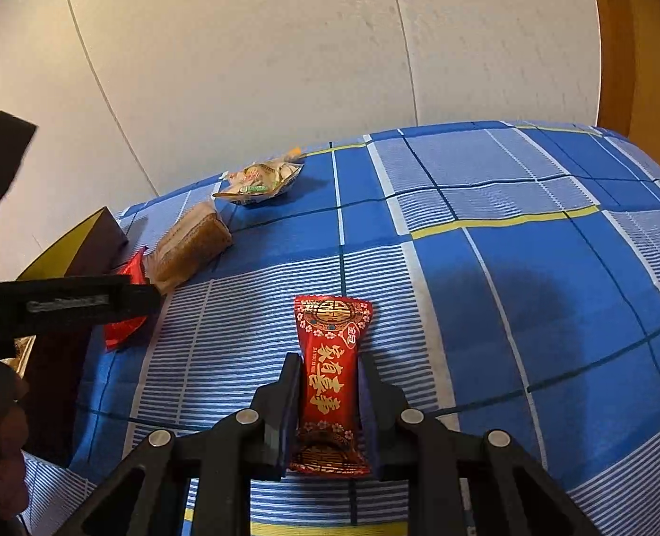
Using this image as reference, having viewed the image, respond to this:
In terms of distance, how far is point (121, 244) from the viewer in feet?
0.877

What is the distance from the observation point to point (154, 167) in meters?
0.351

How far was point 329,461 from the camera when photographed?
0.090m

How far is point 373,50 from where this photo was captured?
267 mm

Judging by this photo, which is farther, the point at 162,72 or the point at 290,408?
the point at 162,72

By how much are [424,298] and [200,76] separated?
1.149 feet

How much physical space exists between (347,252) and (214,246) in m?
0.100

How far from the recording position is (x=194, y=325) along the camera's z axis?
0.168 metres

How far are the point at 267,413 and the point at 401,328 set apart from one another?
7.9 centimetres

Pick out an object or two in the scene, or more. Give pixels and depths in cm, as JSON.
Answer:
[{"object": "dark box wall", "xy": [99, 237], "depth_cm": 22.9}]

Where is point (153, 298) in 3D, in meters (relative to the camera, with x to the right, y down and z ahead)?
(-0.107, 0.017, 0.152)

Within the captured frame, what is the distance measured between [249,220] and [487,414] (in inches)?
8.48

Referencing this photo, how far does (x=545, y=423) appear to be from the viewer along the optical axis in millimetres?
83

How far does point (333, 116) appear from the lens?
0.328 m

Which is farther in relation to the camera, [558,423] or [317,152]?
[317,152]

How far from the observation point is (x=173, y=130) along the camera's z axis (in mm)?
317

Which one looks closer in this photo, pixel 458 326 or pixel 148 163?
pixel 458 326

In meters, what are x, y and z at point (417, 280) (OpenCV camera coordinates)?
(0.047, 0.007, 0.152)
